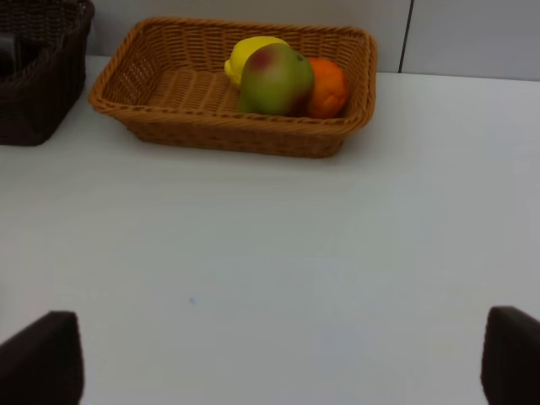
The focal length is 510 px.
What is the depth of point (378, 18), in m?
0.634
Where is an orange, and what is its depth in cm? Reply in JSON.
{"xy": [330, 87], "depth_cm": 56.4}
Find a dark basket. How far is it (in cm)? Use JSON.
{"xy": [42, 85], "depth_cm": 55.8}
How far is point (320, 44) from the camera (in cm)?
64.5
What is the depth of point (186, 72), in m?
0.681
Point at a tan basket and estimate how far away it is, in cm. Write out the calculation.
Position in the image: (170, 126)
Edge pixels: (97, 79), (375, 95)
Apparent size = √((375 − 97)² + (95 − 79)²) = 278 px
Actual size ≈ 30.2 cm
Distance from the camera = focal length × actual size / apparent size = 510 × 30.2 / 278 = 55.4 cm
